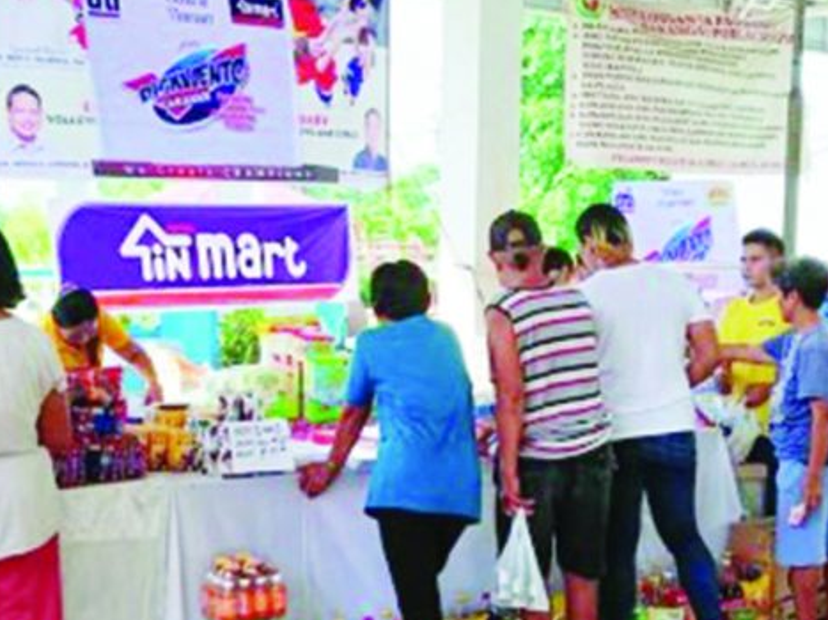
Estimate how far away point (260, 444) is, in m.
3.383
